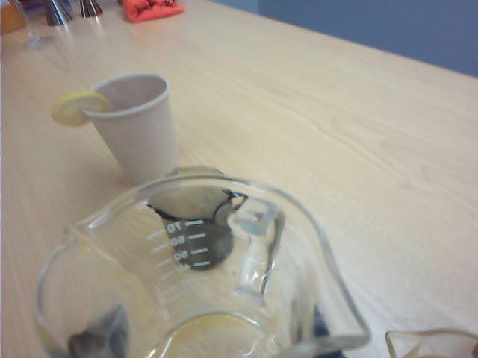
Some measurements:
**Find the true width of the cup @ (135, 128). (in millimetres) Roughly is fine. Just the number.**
61

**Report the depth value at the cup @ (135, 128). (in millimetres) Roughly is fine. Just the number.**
284

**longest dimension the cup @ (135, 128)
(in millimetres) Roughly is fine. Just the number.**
105

